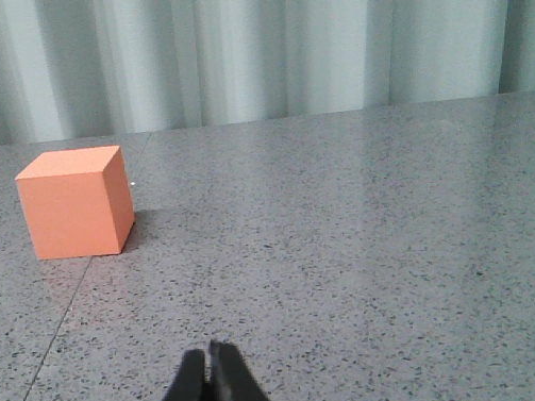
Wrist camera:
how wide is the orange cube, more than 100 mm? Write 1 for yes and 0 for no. 0
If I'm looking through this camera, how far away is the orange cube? 355 mm.
